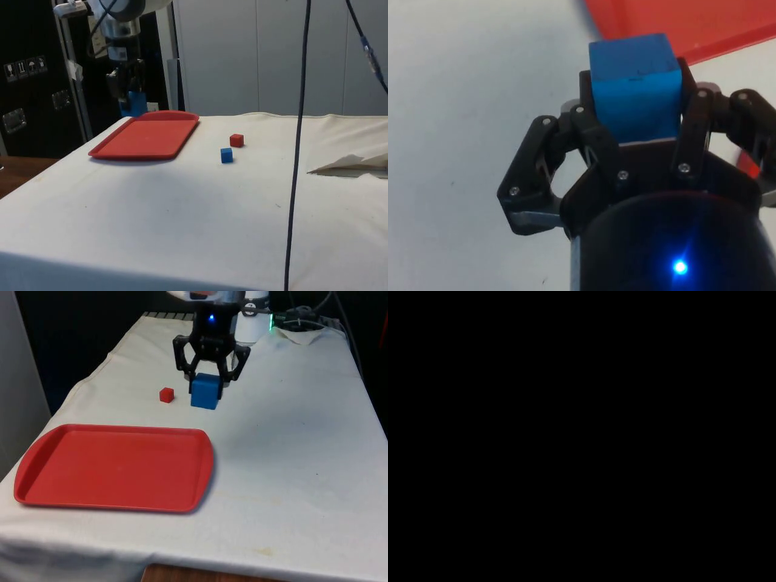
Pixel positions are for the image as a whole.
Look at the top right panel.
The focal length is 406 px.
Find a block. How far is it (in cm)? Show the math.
Pixel: (635, 85)
Endpoints: (592, 94), (681, 83)
Size in the image = √((681 - 592)² + (94 - 83)²) = 90 px
Real size ≈ 4.1 cm
Distance = focal length × real size / size in the image = 406 × 4.1 / 90 = 18.5 cm
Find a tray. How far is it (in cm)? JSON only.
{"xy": [682, 2], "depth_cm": 38.7}
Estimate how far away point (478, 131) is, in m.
0.459
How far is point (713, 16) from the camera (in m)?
0.397
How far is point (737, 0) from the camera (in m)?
0.390
